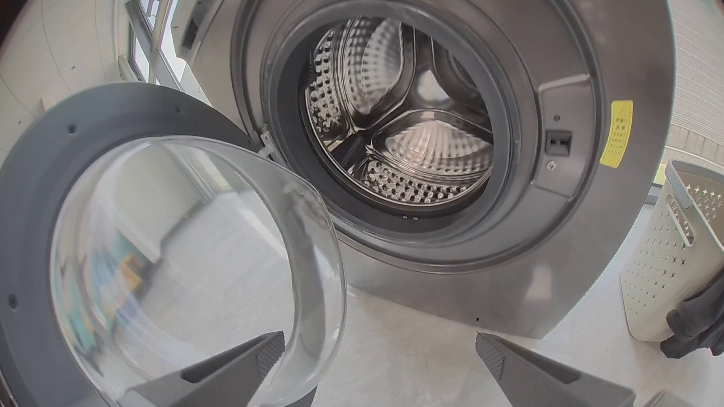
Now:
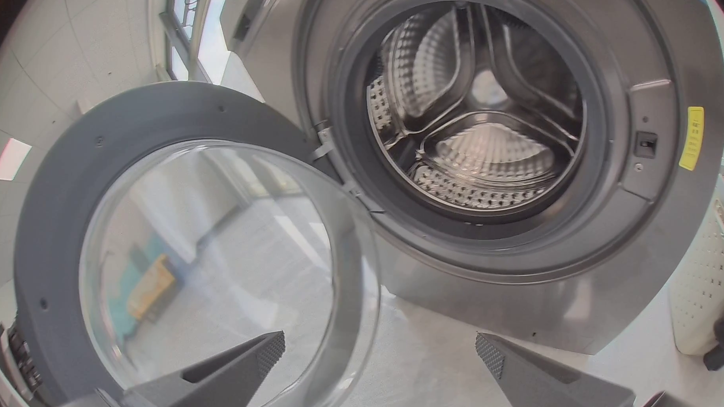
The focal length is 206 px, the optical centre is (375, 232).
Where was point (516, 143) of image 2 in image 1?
[459, 139]
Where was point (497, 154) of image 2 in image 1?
[443, 150]
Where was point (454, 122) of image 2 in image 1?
[399, 120]
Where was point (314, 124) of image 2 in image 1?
[256, 127]
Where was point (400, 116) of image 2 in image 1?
[350, 113]
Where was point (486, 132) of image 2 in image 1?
[433, 128]
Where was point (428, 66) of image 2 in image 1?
[379, 63]
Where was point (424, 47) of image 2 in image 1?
[375, 45]
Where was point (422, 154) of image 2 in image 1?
[372, 149]
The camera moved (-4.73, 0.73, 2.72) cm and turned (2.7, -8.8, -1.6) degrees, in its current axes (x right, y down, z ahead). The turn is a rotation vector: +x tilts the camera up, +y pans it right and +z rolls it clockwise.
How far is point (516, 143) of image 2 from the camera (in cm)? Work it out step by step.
Match in image 1: (459, 139)
Lens distortion: too large to triangulate
Estimated depth ≈ 37.2 cm
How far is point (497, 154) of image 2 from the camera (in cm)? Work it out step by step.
Match in image 1: (443, 150)
Lens distortion: too large to triangulate
Estimated depth ≈ 40.8 cm
